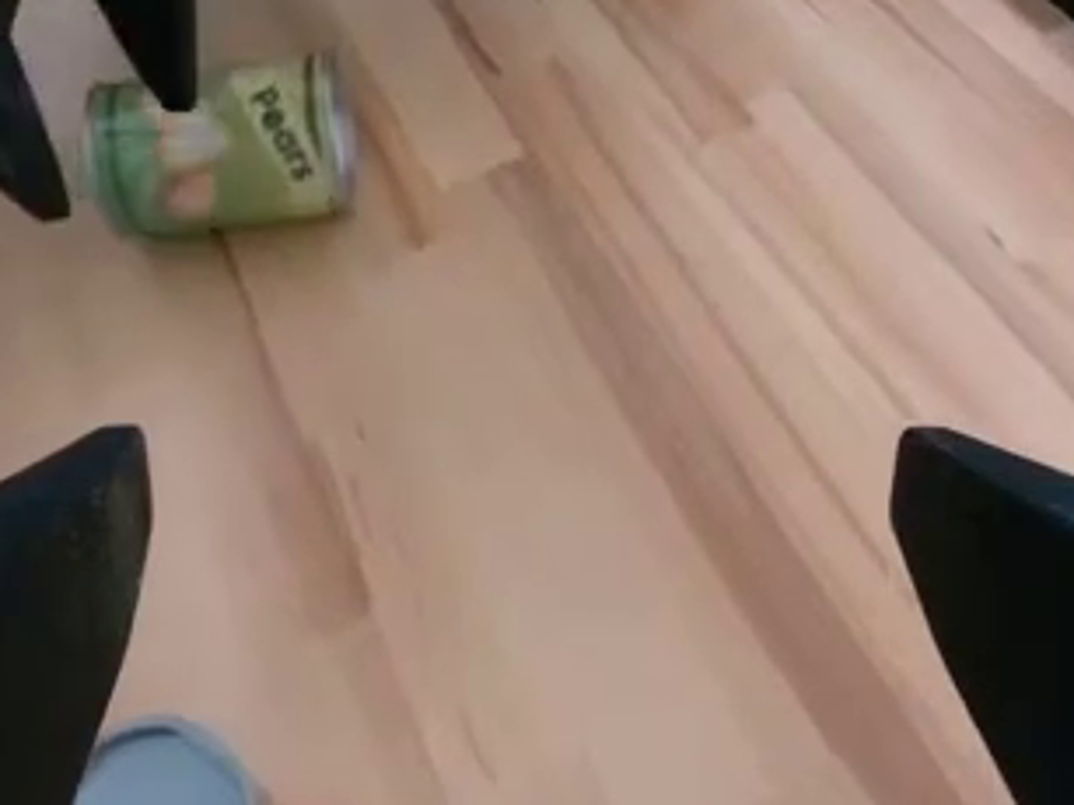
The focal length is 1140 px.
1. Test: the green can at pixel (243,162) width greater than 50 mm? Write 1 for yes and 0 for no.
1
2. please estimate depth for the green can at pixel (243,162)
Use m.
Approx. 0.452 m
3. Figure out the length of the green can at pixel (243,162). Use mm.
Approx. 106 mm
